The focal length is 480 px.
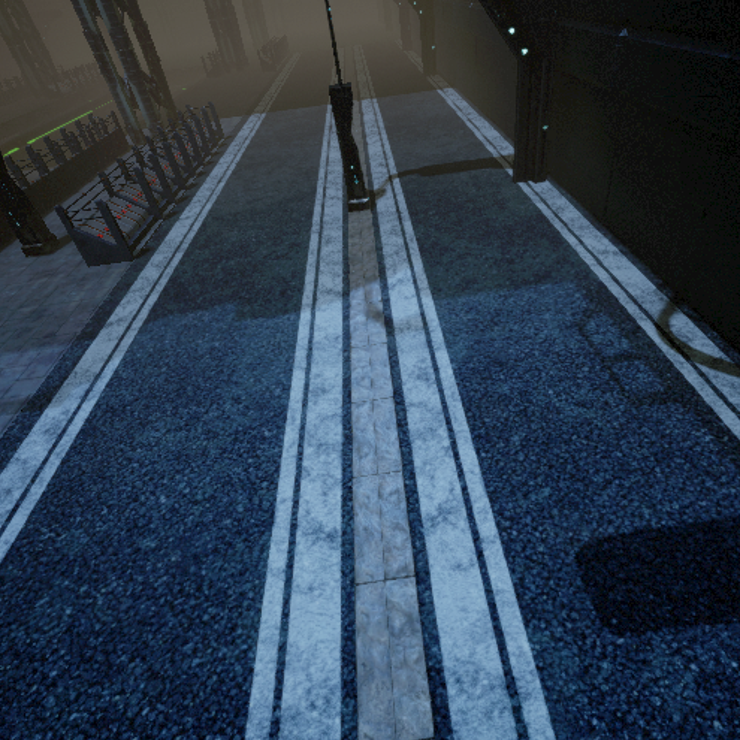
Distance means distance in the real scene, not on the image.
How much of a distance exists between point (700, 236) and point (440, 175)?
7.91m

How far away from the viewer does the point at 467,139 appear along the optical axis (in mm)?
15468

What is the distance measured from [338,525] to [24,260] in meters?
11.3

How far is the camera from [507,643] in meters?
3.63

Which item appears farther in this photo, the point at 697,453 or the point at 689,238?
the point at 689,238

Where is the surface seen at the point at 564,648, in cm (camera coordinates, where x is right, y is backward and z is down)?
(154, -352, 221)

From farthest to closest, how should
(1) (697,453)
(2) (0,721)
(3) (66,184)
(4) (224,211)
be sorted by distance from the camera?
(3) (66,184), (4) (224,211), (1) (697,453), (2) (0,721)

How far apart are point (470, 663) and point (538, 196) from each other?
33.4ft

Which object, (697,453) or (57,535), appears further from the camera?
(57,535)

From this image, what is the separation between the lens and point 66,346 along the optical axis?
8.58m

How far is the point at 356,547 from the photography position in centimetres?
454

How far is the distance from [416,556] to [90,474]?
4.11 m

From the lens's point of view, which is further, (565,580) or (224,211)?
(224,211)

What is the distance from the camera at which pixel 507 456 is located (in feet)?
16.8

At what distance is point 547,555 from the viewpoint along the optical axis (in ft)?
13.6

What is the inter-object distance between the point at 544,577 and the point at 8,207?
13172 millimetres

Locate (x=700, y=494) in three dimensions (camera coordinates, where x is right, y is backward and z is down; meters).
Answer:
(3.26, -4.36, 1.23)

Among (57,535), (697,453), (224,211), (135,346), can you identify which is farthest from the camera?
(224,211)

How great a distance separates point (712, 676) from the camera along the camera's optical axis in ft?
10.4

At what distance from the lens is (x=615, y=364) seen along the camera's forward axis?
6.06 m

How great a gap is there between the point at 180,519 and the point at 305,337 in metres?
3.41

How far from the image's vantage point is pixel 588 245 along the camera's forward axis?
8.74m

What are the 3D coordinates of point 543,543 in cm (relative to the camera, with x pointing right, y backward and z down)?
(163, -425, 163)
